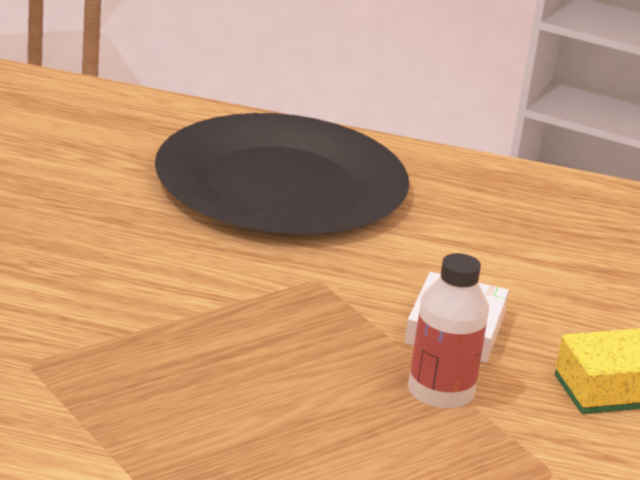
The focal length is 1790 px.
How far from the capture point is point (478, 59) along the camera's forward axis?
3925 mm

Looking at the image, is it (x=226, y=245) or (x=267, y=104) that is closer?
(x=226, y=245)

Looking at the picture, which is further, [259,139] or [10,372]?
[259,139]

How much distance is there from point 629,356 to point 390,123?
219.9 cm

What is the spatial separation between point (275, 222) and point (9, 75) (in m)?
0.398

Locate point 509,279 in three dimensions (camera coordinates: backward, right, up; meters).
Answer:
(-1.599, 0.169, -0.035)

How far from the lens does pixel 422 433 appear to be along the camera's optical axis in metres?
1.383

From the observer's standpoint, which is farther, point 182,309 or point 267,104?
point 267,104

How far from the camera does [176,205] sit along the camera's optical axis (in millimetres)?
1655

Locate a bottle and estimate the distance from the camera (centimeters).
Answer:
[450, 335], 138.1 centimeters

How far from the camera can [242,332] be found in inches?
58.28

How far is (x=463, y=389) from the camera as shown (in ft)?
4.629

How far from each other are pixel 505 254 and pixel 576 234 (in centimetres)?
8.7

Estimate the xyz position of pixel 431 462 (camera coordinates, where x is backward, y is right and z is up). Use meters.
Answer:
(-1.351, 0.084, -0.168)

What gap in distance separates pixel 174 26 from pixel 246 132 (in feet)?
7.163

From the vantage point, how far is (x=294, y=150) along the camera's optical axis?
1.766 metres

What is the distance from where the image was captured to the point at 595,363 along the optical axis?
1419 mm

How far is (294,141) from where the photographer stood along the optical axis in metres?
1.777
